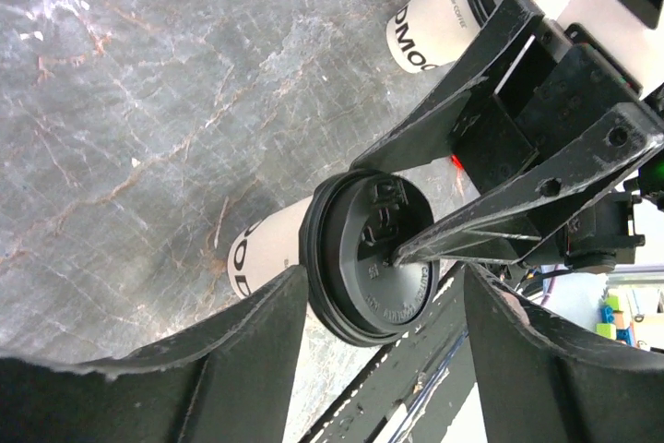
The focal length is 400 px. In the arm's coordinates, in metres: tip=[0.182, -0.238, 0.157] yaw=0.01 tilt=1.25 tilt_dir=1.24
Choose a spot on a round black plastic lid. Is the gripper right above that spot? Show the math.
Round black plastic lid: pixel (370, 295)
Spot straight below the gripper: (332, 278)
Gap right in the image ≈ 0.021 m
Gap up in the image ≈ -0.007 m
Image right, in the arm's axes = (cos(yaw), sin(yaw)) = (cos(0.01), sin(0.01)) = (1.000, 0.010)
Image up, in the arm's axes = (-sin(yaw), cos(yaw)) = (-0.010, 1.000)
Move = gap right * image right + gap up * image up = 0.021 * (1.000, 0.010) + (-0.007) * (-0.010, 1.000) = (0.021, -0.007) m
Goal = tip + move = (0.182, -0.238) + (0.021, -0.007) = (0.203, -0.245) m
Length of the move = sqrt(0.021^2 + (-0.007)^2) = 0.022 m
Lined up (within 0.02 m)? 0.022 >= 0.02, so no
